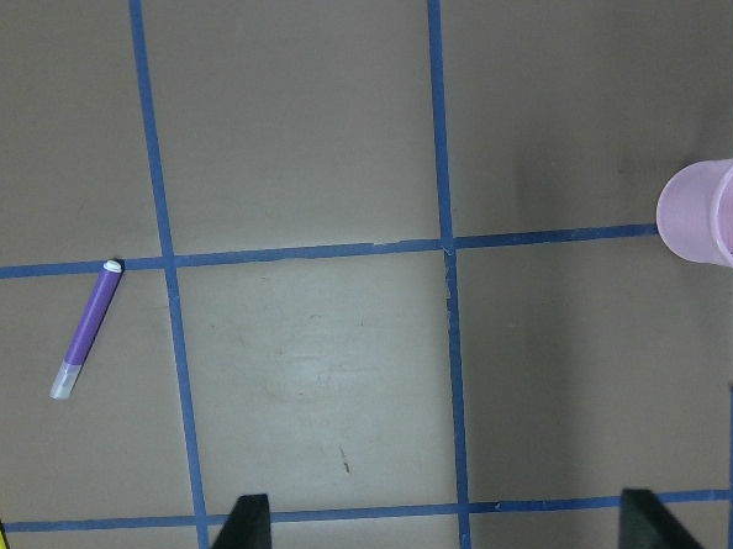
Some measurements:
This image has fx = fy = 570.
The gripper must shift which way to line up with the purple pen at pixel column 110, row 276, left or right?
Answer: left
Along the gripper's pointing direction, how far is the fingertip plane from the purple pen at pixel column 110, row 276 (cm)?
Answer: 33
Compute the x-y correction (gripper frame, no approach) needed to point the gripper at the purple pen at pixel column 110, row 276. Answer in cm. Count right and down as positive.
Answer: -26, -4
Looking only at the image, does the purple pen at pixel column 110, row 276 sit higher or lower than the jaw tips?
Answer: higher
